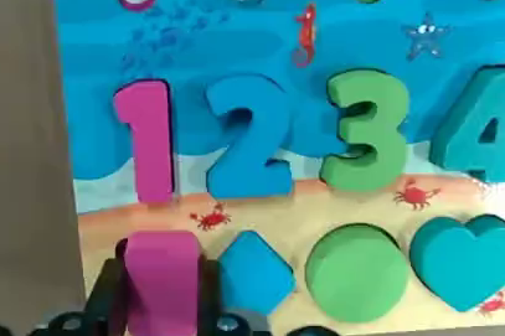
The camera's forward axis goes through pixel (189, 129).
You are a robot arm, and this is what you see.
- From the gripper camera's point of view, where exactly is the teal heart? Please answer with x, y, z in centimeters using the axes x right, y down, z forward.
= (9.6, 4.6, 16.7)
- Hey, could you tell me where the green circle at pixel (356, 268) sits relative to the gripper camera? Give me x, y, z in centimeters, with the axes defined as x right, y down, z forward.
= (5.8, 4.8, 16.6)
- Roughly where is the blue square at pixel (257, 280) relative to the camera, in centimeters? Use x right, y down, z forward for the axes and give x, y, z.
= (2.3, 5.2, 16.5)
